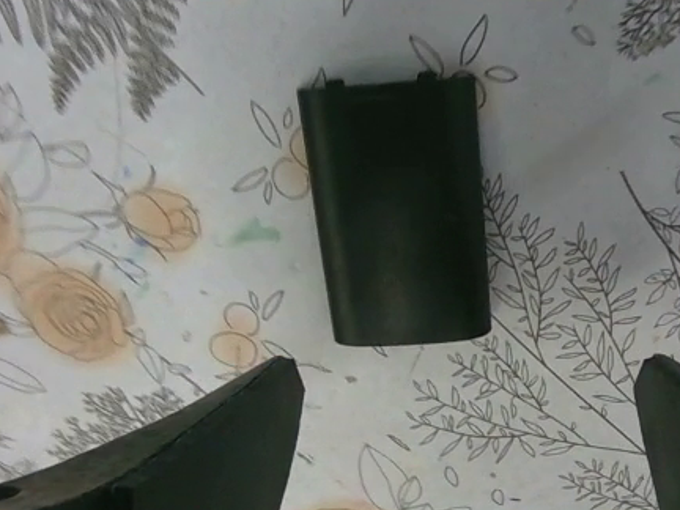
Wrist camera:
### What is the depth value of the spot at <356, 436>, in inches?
Roughly 7.6 inches.

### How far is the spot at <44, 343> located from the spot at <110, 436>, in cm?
~3.3 centimeters

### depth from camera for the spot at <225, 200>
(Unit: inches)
Its depth is about 6.8 inches.

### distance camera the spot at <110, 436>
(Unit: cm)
The camera is 21.1 centimeters from the spot at <110, 436>.

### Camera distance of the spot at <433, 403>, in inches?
Around 7.3 inches.

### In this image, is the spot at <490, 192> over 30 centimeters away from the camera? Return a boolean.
False

